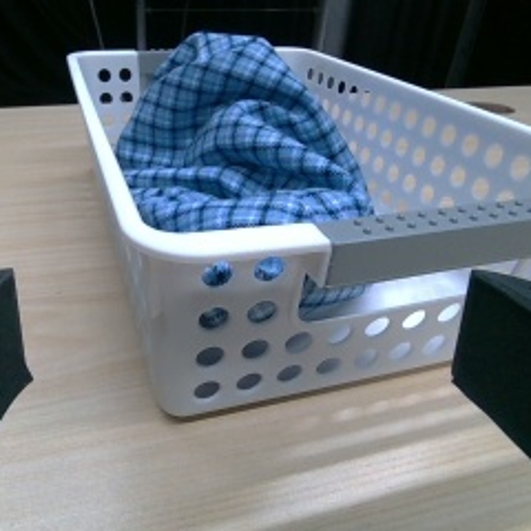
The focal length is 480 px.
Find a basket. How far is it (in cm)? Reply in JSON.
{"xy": [507, 220], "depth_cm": 12.4}
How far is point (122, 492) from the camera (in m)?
0.139
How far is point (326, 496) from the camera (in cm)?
13.9
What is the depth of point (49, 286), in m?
0.223
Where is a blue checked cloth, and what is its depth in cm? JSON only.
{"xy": [233, 155], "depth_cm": 20.7}
